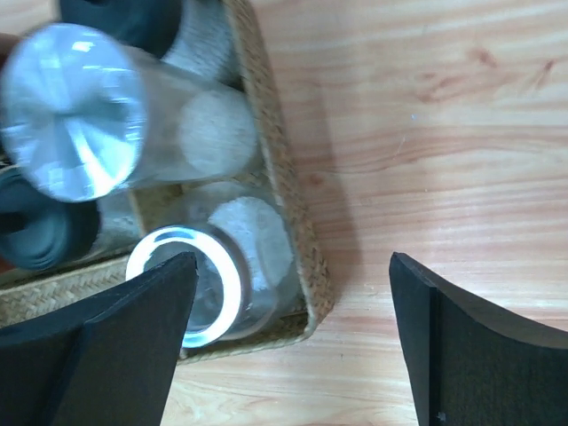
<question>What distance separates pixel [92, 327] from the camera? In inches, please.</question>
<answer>3.2 inches.</answer>
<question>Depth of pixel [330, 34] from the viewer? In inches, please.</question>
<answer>10.6 inches.</answer>
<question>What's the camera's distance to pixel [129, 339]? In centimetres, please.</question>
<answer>9.7 centimetres.</answer>
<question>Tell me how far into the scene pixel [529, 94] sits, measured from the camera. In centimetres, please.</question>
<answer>23.8 centimetres.</answer>
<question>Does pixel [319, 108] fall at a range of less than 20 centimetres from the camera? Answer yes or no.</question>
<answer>No.</answer>
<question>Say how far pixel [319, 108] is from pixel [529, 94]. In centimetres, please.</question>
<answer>14.1 centimetres.</answer>
